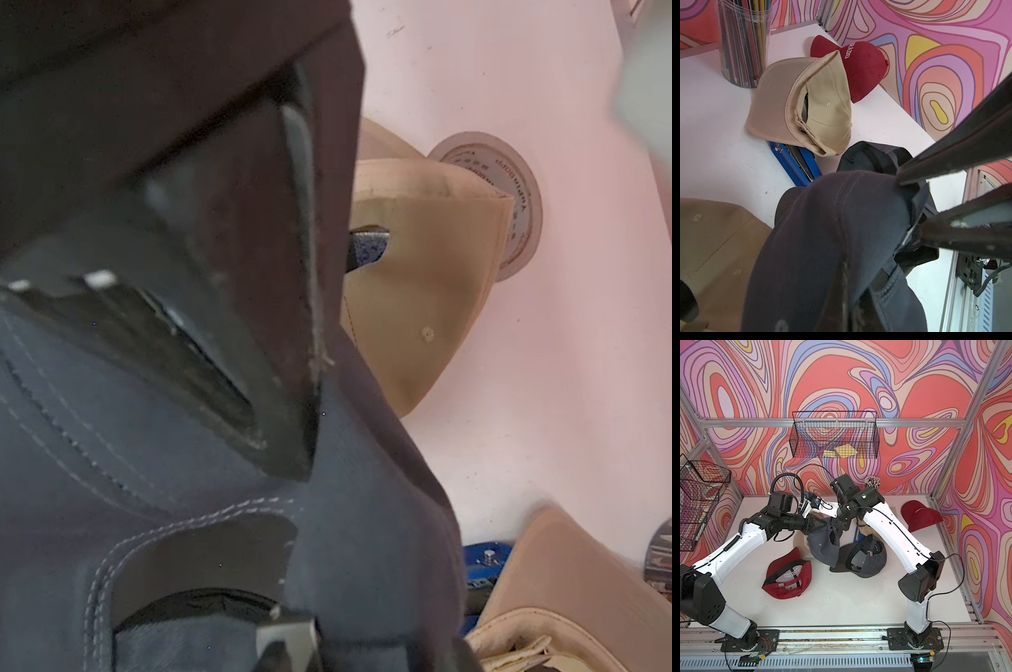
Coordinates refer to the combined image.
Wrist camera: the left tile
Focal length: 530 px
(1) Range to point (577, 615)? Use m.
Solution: 0.344 metres
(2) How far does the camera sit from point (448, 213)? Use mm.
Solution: 327 millimetres
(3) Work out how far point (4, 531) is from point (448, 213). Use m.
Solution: 0.269 metres
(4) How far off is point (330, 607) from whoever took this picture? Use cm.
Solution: 10.4 centimetres
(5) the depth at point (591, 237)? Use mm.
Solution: 439 millimetres
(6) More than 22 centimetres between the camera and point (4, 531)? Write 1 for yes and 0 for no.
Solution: 0
